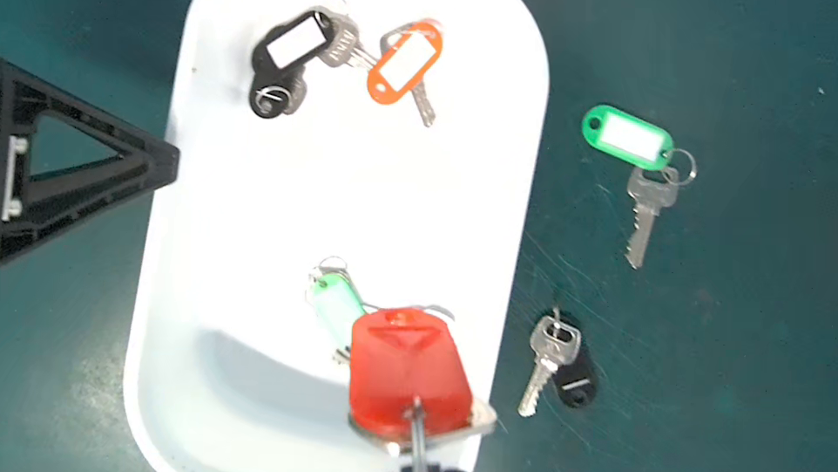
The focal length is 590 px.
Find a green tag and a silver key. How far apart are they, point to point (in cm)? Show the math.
Green tag: at (621, 135), depth ≈ 31.1 cm
Silver key: at (557, 338), depth ≈ 32.0 cm
Difference across the image ≈ 10.7 cm
Depth difference = 32.0 - 31.1 = 0.9 cm
Distance = sqrt(difference across the image^2 + depth difference^2) = sqrt(10.7^2 + 0.9^2) = 10.7 cm
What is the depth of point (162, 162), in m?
0.247
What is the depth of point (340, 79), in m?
0.322
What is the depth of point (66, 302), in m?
0.341
